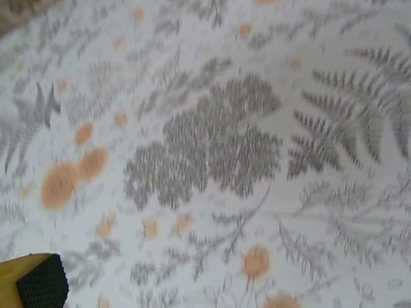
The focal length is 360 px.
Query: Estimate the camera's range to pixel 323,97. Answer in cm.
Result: roughly 27.3 centimeters
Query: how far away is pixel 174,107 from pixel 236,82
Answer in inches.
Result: roughly 2.5 inches
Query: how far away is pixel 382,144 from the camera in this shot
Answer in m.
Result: roughly 0.241 meters
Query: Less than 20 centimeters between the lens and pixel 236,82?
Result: no
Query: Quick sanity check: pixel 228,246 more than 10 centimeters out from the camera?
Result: yes
